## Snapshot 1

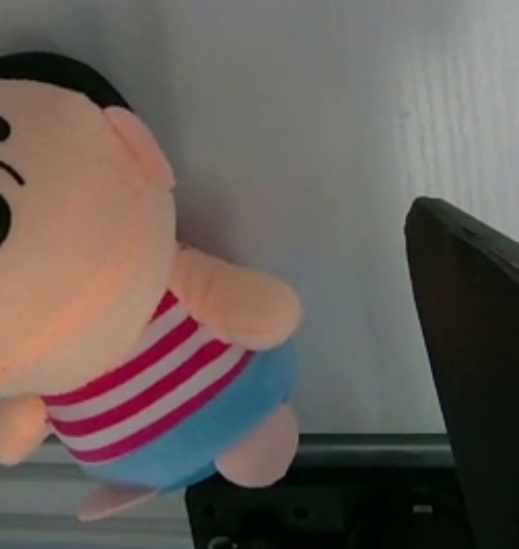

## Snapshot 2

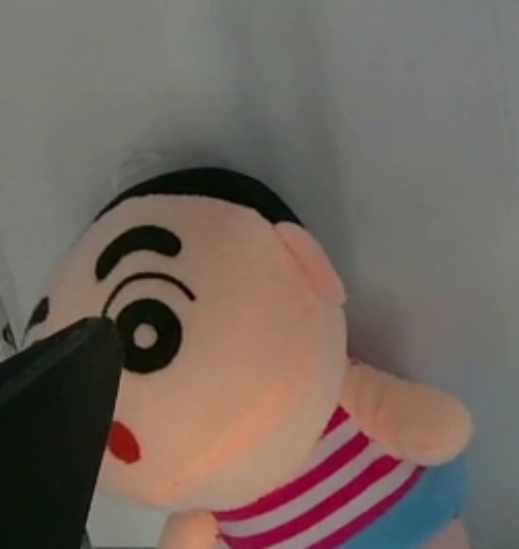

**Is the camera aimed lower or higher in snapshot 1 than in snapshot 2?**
lower

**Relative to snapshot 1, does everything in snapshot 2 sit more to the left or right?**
right

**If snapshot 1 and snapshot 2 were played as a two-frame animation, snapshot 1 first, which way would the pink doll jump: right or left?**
right

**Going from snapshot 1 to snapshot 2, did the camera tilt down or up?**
up

